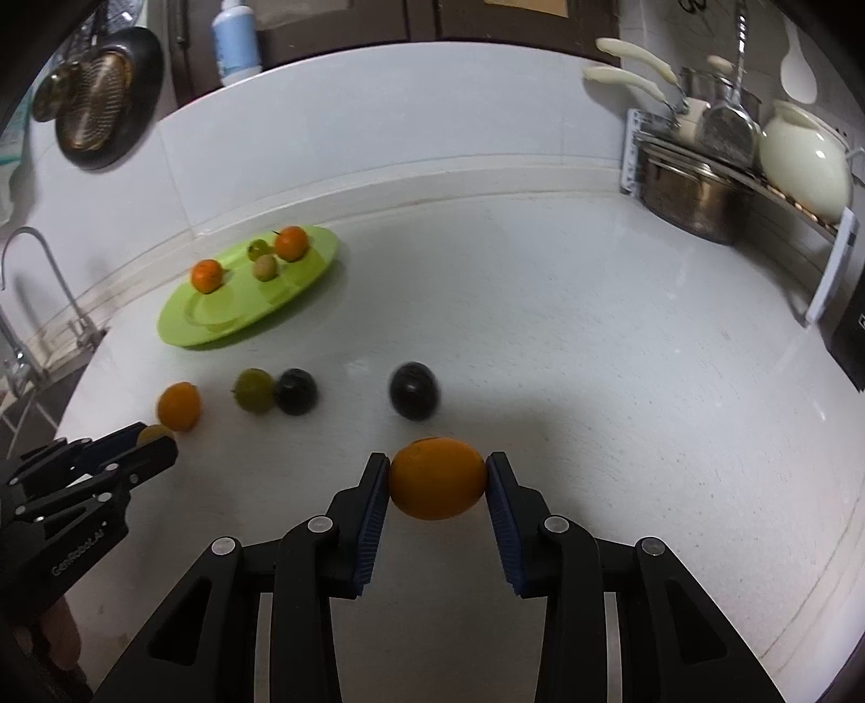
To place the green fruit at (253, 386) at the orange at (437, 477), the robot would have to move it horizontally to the right in the image.
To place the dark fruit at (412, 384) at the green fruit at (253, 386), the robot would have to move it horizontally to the left in the image.
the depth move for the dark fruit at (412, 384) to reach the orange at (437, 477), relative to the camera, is closer
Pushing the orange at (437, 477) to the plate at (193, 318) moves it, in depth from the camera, farther
